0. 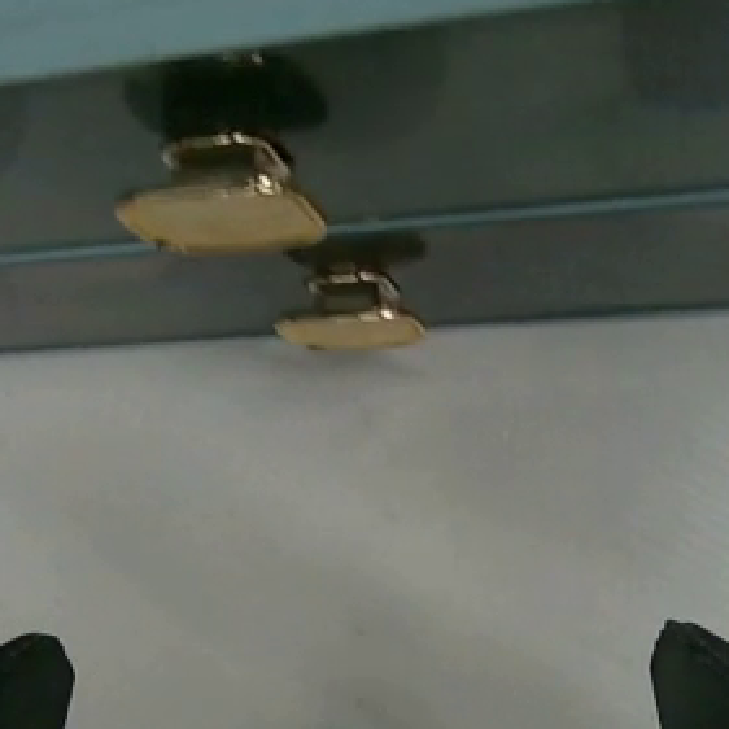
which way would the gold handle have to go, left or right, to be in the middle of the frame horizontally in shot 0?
Right
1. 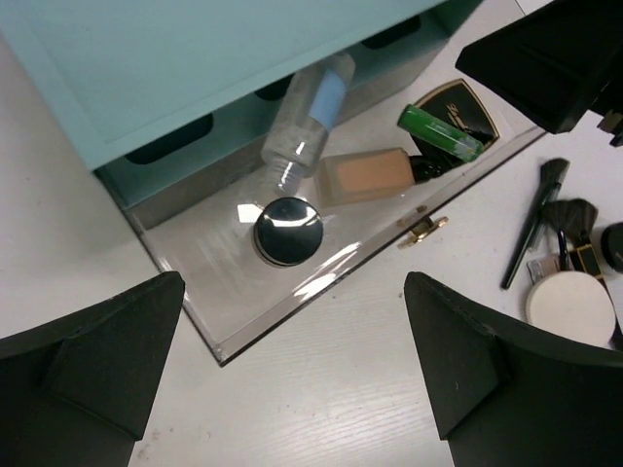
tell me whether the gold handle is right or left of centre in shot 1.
Right
